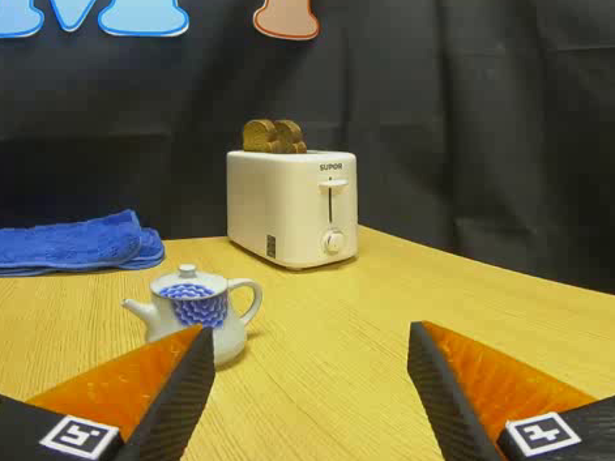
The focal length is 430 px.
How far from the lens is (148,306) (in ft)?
0.97

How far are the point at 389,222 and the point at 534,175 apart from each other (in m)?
0.32

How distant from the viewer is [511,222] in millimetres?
760

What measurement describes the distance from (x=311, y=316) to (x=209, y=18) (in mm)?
557

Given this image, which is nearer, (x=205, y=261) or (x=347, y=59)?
(x=205, y=261)

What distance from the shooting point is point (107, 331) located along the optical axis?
0.36m

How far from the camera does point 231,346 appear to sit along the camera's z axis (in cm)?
30.2

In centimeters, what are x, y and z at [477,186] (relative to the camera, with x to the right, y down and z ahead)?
(34.0, -9.0, 78.3)

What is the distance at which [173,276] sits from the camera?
0.30 meters

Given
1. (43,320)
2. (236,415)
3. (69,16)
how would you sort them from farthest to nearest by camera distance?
(69,16) > (43,320) > (236,415)

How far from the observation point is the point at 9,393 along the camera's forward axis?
0.23 meters

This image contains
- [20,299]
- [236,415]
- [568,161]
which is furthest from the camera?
[568,161]

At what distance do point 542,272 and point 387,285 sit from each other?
0.44m

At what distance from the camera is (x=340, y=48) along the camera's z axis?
2.469ft

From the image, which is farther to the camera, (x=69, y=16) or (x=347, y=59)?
(x=347, y=59)

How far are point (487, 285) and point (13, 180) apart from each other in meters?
0.69

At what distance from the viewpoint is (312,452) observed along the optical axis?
8.48 inches

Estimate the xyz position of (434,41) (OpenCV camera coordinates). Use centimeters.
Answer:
(27.1, -44.0, 75.9)

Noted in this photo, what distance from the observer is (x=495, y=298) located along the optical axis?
16.77 inches

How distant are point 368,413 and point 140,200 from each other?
530 mm

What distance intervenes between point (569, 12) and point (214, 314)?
808 mm

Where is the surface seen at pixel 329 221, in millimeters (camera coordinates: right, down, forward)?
(28, -13, 531)

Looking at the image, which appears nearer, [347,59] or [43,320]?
[43,320]
